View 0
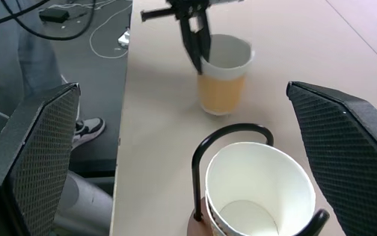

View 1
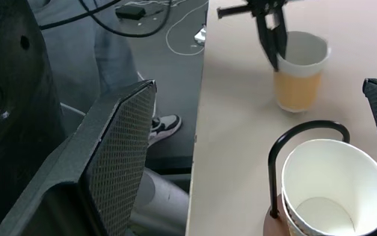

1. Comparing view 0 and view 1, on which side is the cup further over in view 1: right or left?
right
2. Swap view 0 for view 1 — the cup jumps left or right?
right
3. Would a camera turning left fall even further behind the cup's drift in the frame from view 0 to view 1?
yes
